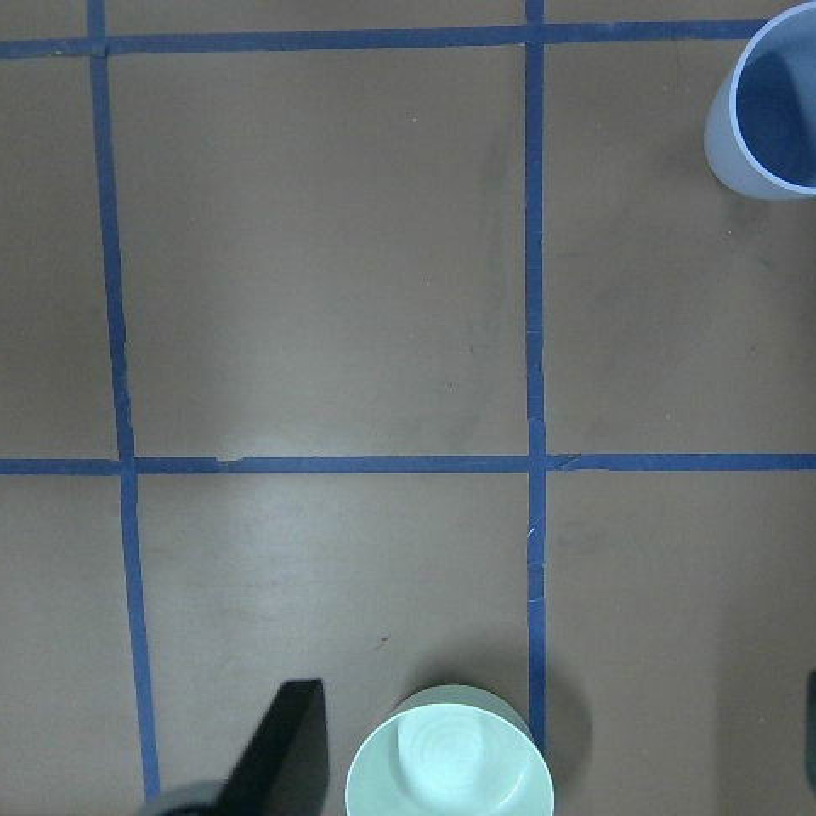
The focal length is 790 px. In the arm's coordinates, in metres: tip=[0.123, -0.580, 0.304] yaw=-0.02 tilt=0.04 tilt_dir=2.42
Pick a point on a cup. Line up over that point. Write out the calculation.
Cup: pixel (815, 106)
Going straight down, the gripper lands at: (542, 462)
Error right in the image ≈ 0.145 m
Error up in the image ≈ 0.191 m
Image right, in the arm's axes = (cos(yaw), sin(yaw)) = (cos(-0.02), sin(-0.02)) = (1.000, -0.020)
Image up, in the arm's axes = (-sin(yaw), cos(yaw)) = (0.020, 1.000)
Move = error right * image right + error up * image up = 0.145 * (1.000, -0.020) + 0.191 * (0.020, 1.000) = (0.149, 0.188) m
Target = tip + move = (0.123, -0.580) + (0.149, 0.188) = (0.272, -0.392) m
Distance to move = sqrt(0.149^2 + 0.188^2) = 0.240 m
Lined up before the move (within 0.02 m)? 0.240 >= 0.02, so no
